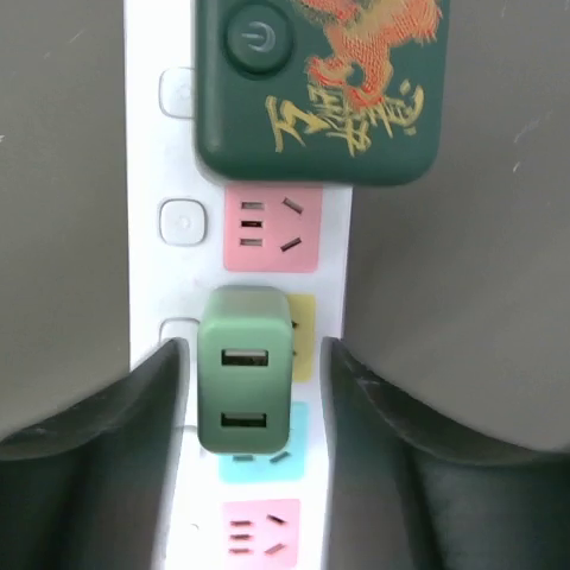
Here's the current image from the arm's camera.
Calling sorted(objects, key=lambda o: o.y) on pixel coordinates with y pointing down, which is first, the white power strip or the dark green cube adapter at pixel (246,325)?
the white power strip

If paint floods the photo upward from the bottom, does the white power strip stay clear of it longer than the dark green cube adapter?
yes

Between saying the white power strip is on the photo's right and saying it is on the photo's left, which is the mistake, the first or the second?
the first

